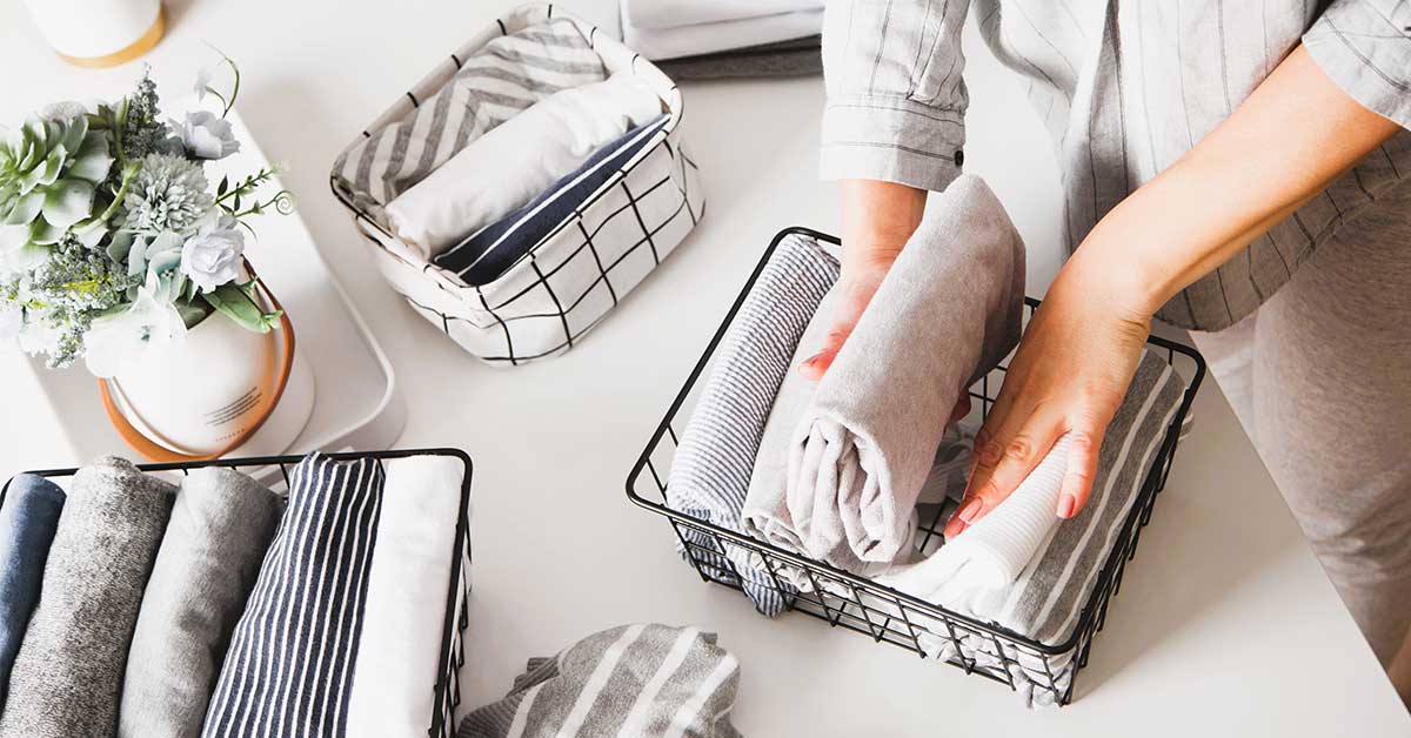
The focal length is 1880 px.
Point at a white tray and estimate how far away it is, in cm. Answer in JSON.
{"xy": [316, 335], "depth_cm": 129.5}
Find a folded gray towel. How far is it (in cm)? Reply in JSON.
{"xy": [894, 390], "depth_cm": 97.9}
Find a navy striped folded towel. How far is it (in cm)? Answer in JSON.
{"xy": [543, 212], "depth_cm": 123.5}
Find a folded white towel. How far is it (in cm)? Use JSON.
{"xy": [520, 160], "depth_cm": 127.3}
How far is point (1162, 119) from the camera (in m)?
1.094
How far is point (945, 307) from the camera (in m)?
1.016
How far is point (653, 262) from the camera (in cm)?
129.2
